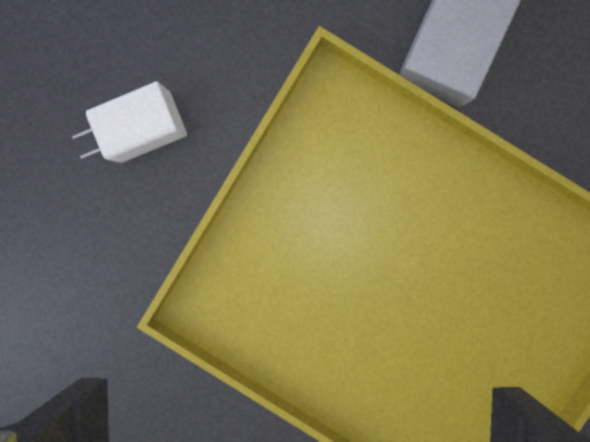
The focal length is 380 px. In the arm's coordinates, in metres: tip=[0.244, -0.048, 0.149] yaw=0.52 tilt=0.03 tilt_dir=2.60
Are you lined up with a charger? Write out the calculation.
Charger: pixel (134, 123)
Going straight down, the gripper lands at: (303, 297)
Offset right in the image ~ -0.099 m
Offset up in the image ~ 0.104 m
Image right, in the arm's axes = (cos(yaw), sin(yaw)) = (cos(0.52), sin(0.52)) = (0.868, 0.497)
Image up, in the arm's axes = (-sin(yaw), cos(yaw)) = (-0.497, 0.868)
Move = offset right * image right + offset up * image up = -0.099 * (0.868, 0.497) + 0.104 * (-0.497, 0.868) = (-0.138, 0.041) m
Target = tip + move = (0.244, -0.048) + (-0.138, 0.041) = (0.106, -0.007) m
Length of the move = sqrt((-0.138)**2 + 0.041**2) = 0.144 m
Lined up (within 0.02 m)? 0.144 >= 0.02, so no
